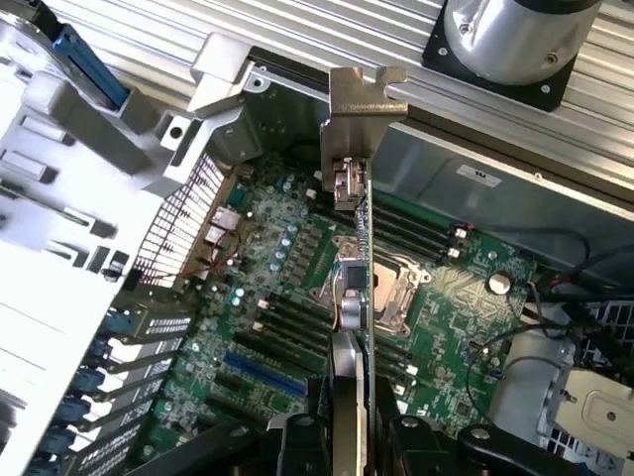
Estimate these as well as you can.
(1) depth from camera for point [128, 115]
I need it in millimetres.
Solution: The camera is 399 mm from point [128, 115].
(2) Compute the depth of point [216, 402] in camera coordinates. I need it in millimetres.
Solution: Roughly 359 mm.
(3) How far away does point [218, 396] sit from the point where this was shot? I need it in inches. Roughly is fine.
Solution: 14 in from the camera.
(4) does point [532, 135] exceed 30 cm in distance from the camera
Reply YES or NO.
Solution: YES
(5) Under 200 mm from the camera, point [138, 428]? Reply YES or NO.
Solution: NO
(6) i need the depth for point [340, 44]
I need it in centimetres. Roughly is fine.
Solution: Point [340, 44] sits about 45 cm away.
